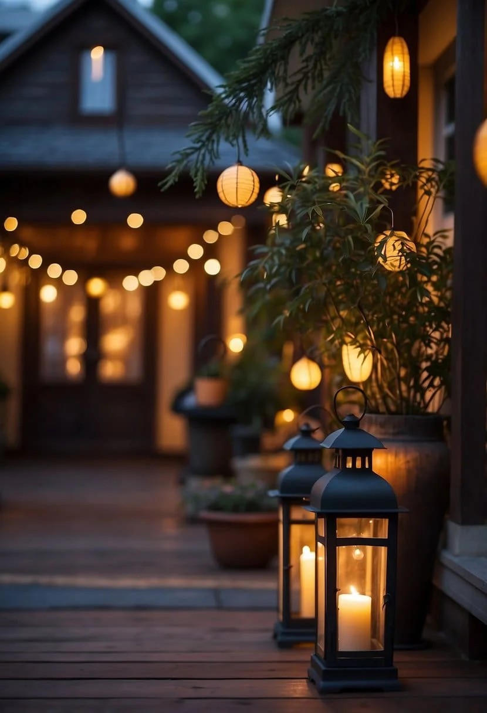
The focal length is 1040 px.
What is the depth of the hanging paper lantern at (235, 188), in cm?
474.2
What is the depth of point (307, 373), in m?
5.64
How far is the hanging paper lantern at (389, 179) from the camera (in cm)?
455.1
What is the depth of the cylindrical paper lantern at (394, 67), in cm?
480.9
